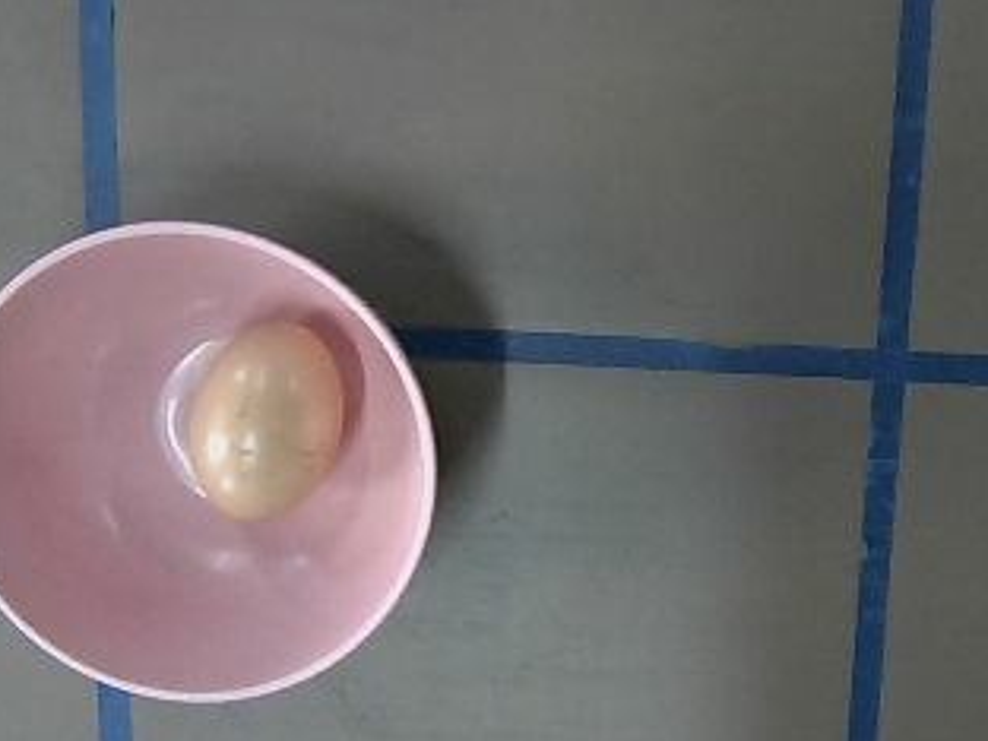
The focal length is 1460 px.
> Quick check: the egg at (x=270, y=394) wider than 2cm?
yes
